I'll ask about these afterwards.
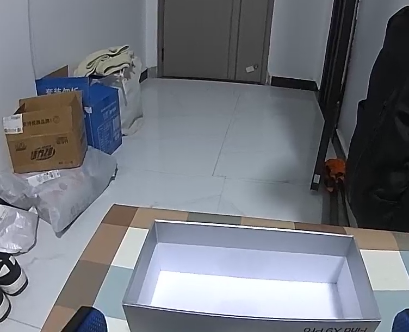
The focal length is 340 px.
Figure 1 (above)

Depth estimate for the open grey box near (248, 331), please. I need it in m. 0.20
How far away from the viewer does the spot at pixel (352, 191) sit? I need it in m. 0.62
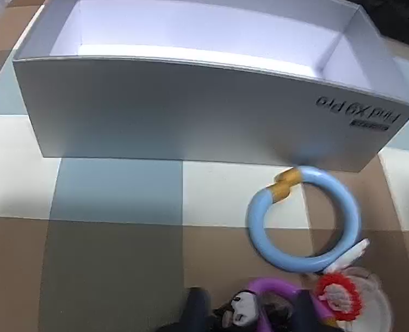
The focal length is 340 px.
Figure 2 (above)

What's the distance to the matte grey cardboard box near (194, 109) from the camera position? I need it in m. 0.14
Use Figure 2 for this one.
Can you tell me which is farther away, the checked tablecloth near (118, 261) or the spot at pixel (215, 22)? spot at pixel (215, 22)
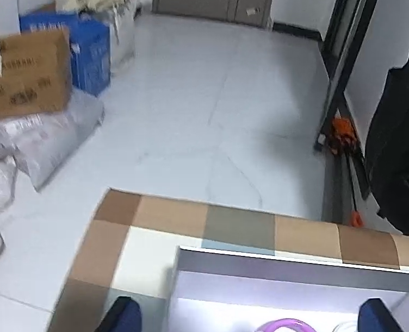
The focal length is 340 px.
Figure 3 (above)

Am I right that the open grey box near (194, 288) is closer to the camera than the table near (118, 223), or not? yes
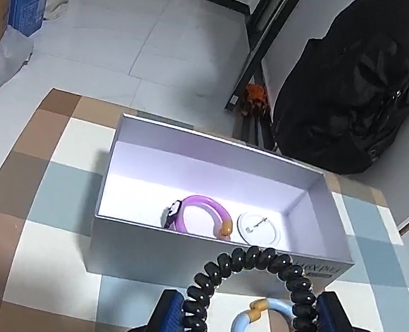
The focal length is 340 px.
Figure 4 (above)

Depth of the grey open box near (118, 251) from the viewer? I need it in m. 0.19
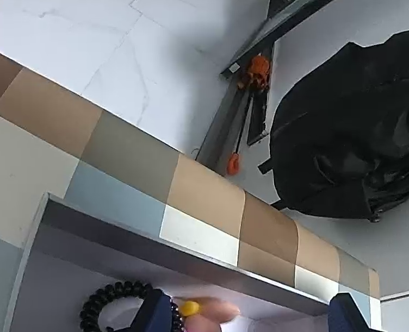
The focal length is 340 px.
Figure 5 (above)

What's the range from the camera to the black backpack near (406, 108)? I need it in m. 0.36
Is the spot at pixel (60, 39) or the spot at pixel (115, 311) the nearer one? spot at pixel (115, 311)
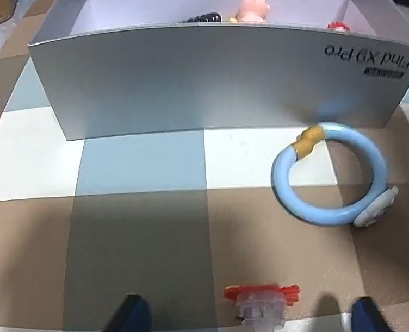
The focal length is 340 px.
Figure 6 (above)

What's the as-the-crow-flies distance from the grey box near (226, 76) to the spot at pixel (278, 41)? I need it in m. 0.03
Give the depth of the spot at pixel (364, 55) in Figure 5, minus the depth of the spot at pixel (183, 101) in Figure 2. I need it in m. 0.36
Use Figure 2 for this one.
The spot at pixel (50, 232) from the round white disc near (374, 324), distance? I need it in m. 0.16
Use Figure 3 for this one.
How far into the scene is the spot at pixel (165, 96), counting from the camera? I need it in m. 1.32
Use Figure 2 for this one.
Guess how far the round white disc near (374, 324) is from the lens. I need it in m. 0.13
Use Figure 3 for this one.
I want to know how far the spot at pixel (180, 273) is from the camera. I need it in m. 0.21
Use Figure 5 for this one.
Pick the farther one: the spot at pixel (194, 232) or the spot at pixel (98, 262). spot at pixel (194, 232)
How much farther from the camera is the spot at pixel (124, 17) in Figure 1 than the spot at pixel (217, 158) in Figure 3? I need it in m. 0.94
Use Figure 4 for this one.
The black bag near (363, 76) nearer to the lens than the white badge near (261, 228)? no
